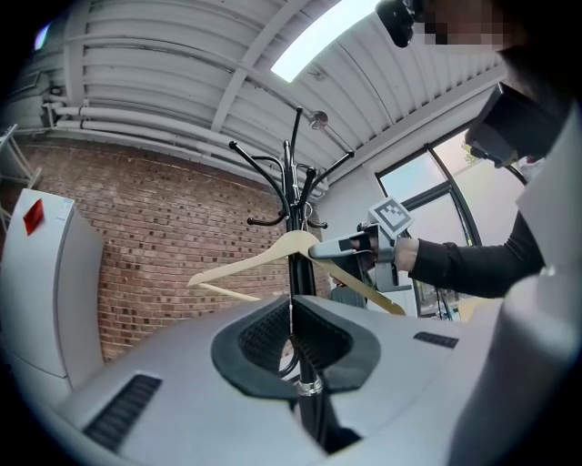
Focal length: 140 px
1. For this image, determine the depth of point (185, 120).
105.5 cm
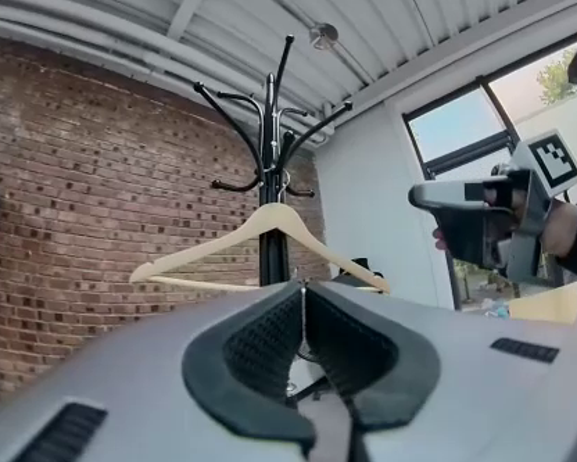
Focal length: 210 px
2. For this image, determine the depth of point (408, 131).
184.6 cm
